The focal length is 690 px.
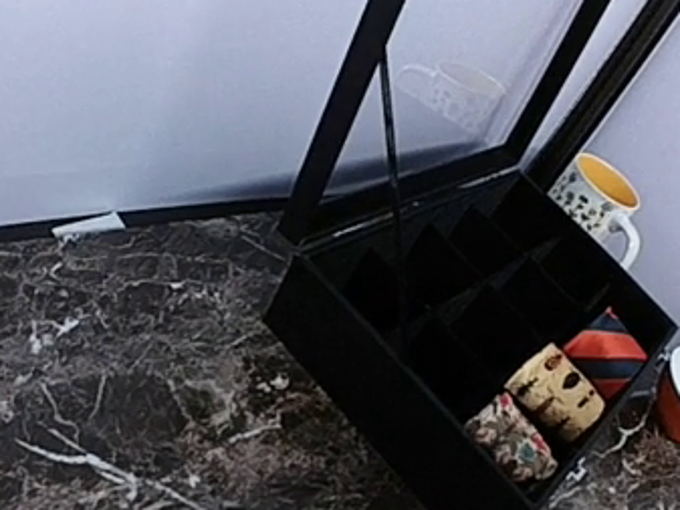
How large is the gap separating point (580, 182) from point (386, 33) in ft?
1.252

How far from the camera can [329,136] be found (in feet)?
1.455

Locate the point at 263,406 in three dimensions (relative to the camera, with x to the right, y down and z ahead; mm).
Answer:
(-54, 107, 478)

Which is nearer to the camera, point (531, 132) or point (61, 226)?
point (61, 226)

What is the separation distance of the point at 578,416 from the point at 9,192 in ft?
1.532

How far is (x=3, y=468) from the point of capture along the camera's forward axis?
14.36 inches

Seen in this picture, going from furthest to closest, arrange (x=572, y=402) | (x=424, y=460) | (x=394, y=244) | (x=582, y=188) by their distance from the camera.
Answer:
(x=582, y=188), (x=394, y=244), (x=572, y=402), (x=424, y=460)

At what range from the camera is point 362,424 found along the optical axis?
49.3 centimetres

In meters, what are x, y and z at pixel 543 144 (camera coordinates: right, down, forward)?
(0.265, -0.147, 0.874)

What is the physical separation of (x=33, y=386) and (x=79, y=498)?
0.085 meters

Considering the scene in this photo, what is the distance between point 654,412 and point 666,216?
25.2 centimetres

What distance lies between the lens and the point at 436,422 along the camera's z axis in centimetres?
44.6

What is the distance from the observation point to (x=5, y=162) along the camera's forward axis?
1.513ft

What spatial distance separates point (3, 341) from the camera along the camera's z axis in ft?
1.395

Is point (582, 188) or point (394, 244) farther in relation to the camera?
point (582, 188)

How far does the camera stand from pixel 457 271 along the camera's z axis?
0.607 m

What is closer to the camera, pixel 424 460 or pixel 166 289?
pixel 424 460

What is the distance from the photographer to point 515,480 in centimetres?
44.6

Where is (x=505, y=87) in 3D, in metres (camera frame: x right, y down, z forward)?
(0.162, -0.165, 0.656)

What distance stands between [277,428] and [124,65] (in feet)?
0.912

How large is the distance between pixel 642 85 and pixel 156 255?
620 millimetres

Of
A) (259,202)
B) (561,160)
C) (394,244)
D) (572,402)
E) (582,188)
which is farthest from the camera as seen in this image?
(561,160)

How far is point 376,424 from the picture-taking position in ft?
1.587
